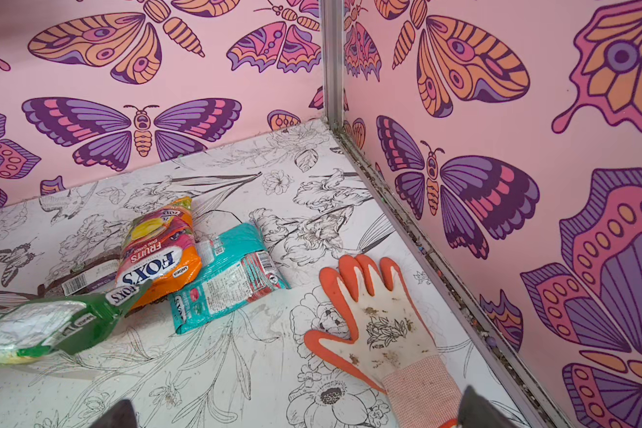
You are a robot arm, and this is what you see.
Judged from the camera's view, is the sentence 'the orange glove is not on the gripper's left' false or true?
True.
To start with the rightmost of the two items in the image, which should the arm pick up, the teal packet at 223,278 or the orange glove?
The orange glove.
Would cropping away the left half of this picture keep the teal packet at 223,278 in view?
No.
